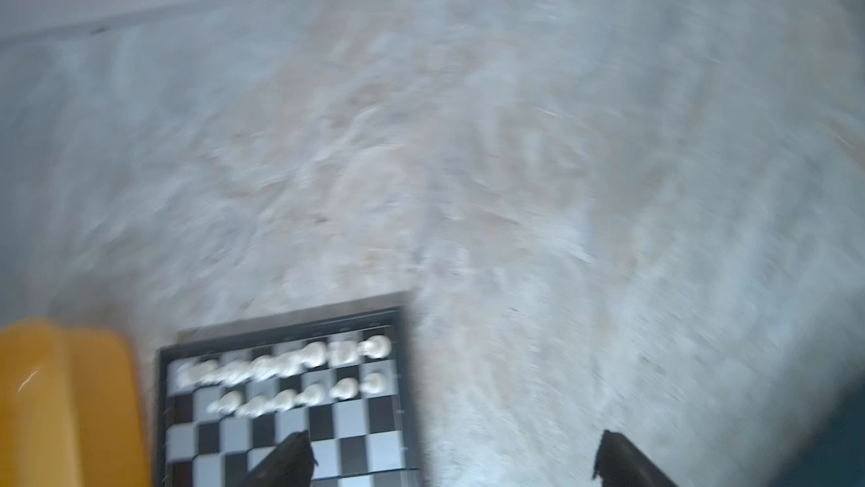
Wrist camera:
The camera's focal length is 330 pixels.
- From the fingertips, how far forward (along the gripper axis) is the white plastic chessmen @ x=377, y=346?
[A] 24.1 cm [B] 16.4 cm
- B
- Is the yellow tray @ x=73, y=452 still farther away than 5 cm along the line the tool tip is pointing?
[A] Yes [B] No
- A
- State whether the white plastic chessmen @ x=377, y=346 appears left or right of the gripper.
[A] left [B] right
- A
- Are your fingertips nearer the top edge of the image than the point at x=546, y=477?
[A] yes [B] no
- A
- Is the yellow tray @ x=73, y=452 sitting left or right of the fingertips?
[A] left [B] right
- A
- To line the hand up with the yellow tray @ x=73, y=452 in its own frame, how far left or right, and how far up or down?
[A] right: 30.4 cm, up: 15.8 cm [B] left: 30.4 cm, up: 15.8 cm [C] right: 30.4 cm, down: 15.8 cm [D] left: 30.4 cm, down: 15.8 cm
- D
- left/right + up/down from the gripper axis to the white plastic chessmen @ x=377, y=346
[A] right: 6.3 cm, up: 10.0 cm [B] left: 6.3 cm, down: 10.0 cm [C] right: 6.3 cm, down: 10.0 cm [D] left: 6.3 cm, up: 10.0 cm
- B
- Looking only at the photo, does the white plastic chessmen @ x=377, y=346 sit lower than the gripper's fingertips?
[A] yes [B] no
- B
